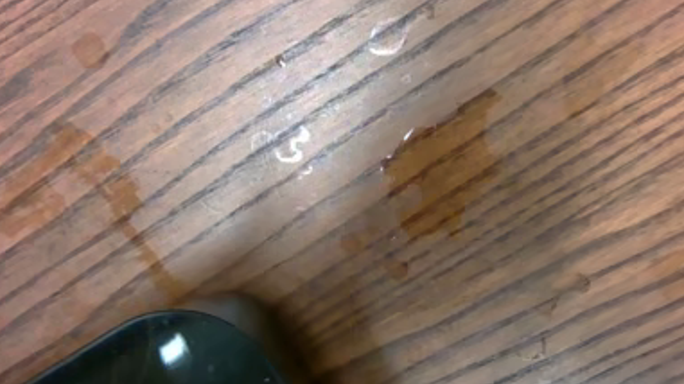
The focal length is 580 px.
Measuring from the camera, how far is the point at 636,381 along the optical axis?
17.2 cm

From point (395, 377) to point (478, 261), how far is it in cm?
4.5

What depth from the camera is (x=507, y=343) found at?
17.5cm

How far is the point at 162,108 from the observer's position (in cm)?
17.6

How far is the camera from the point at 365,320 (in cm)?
17.8

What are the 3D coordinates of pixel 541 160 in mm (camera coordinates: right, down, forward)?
(59, -9, 168)

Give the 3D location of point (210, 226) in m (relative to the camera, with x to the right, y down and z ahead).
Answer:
(-0.039, 0.011, 0.179)

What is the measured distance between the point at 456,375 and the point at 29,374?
13.4cm

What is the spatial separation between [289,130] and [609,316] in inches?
4.43

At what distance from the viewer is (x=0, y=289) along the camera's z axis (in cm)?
18.7

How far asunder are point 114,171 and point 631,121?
0.153 metres

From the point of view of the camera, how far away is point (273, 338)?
17.7 cm

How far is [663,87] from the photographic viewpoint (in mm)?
162

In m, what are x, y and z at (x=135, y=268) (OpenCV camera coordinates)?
(-0.062, 0.023, 0.183)

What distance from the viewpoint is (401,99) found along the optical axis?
0.557 ft

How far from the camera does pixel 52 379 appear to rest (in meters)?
0.186

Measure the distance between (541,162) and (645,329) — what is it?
62mm

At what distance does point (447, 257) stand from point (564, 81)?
0.062 m
